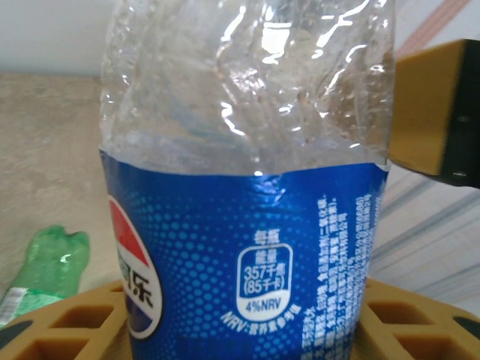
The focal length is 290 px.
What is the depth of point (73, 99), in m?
0.523
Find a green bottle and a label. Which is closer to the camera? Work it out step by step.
Green bottle: at (47, 279), depth ≈ 27.8 cm
Label: at (244, 268), depth ≈ 4.8 cm
Compare the depths: 4.8 < 27.8
Closer to the camera: label
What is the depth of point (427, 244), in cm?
62.1
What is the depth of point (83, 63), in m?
0.566
